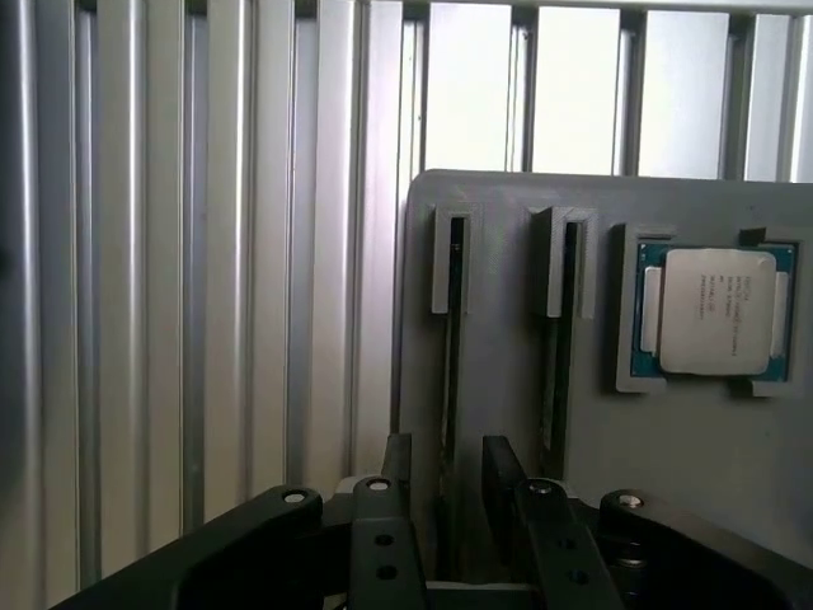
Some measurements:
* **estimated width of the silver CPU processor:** 49 millimetres
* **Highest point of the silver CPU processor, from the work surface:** 23 millimetres
